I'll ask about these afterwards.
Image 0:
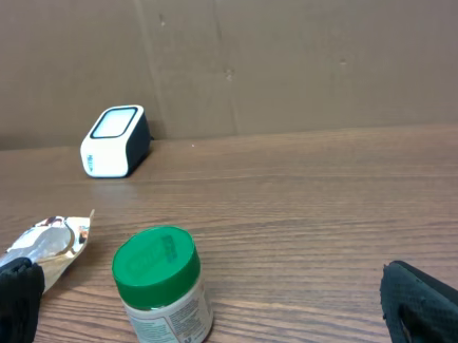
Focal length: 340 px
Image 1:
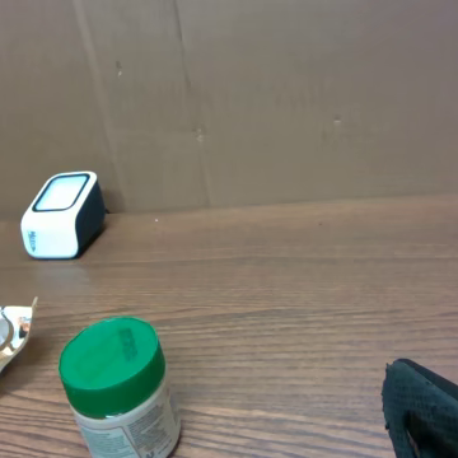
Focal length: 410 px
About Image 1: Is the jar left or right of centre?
Left.

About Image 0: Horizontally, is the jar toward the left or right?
Left.

